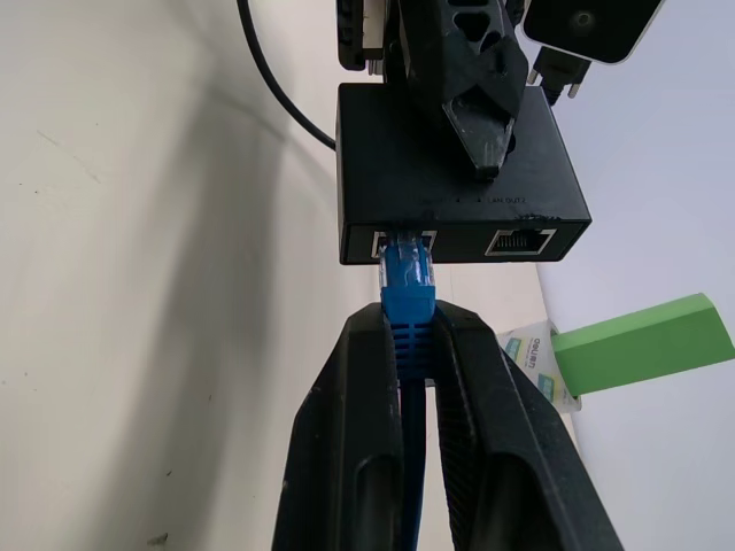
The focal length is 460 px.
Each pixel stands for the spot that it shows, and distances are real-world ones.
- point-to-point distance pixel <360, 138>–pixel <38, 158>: 0.104 m
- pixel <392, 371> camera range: 0.070 m
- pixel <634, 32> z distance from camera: 0.144 m
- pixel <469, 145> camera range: 0.099 m
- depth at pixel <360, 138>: 0.105 m
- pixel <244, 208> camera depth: 0.208 m
